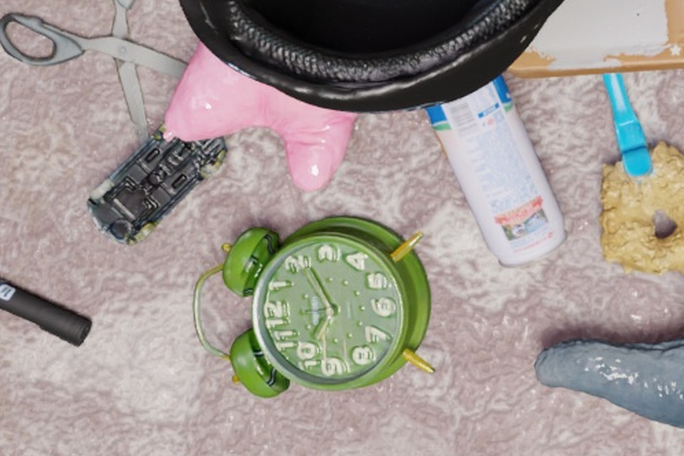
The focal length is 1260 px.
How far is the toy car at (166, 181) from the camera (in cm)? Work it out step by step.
Edge pixels: (113, 239), (221, 137)
True span ~ 10.0 cm
Apparent span = sqrt((221 - 113)**2 + (239 - 137)**2) = 149 px
Distance from the camera = focal length * true span / apparent span = 1260 * 10.0 / 149 = 84.6 cm
